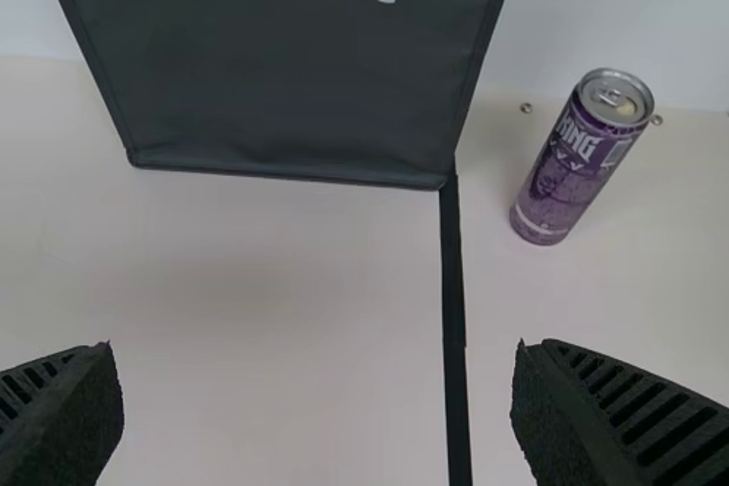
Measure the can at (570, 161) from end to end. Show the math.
Real size ≈ 15.4 cm
Opposite edges: (518, 233), (633, 76)
Apparent size = sqrt((633 - 518)^2 + (233 - 76)^2) = 195 px
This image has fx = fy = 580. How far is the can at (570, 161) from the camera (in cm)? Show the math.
Distance = focal length * real size / apparent size = 580 * 15.4 / 195 = 45.8 cm
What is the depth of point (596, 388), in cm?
9.9
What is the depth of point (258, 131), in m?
0.49
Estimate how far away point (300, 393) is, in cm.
44.7
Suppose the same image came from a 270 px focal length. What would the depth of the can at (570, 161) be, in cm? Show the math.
Distance = focal length * real size / apparent size = 270 * 15.4 / 195 = 21.3 cm
